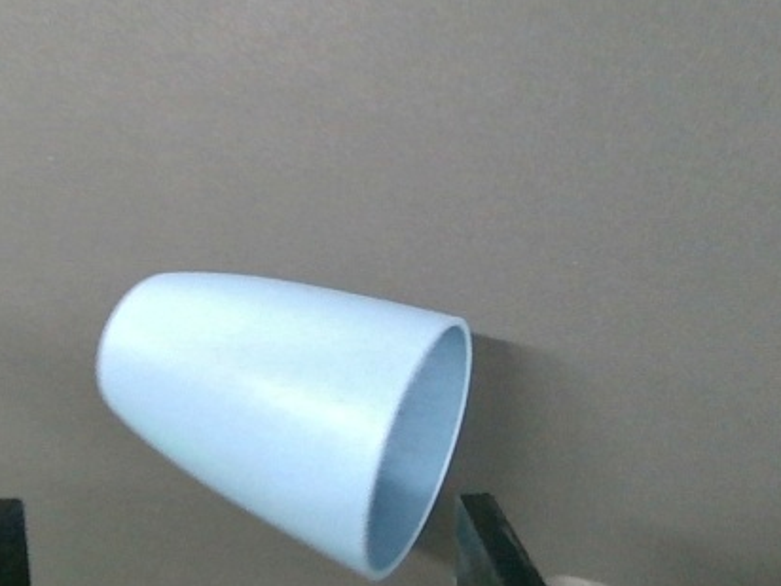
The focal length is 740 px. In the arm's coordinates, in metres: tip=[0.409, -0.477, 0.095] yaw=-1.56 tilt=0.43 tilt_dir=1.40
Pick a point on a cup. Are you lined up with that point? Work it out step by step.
Cup: pixel (285, 418)
Spot straight below the gripper: (294, 505)
Error right in the image ≈ -0.003 m
Error up in the image ≈ 0.023 m
Image right, in the arm's axes = (cos(yaw), sin(yaw)) = (cos(-1.56), sin(-1.56)) = (0.011, -1.000)
Image up, in the arm's axes = (-sin(yaw), cos(yaw)) = (1.000, 0.011)
Move = error right × image right + error up × image up = -0.003 × (0.011, -1.000) + 0.023 × (1.000, 0.011) = (0.023, 0.003) m
New position = tip + move = (0.409, -0.477) + (0.023, 0.003) = (0.432, -0.474) m
Length of the move = √(0.023² + 0.003²) = 0.023 m
Lined up (within 0.02 m)? 0.023 ≥ 0.02, so no
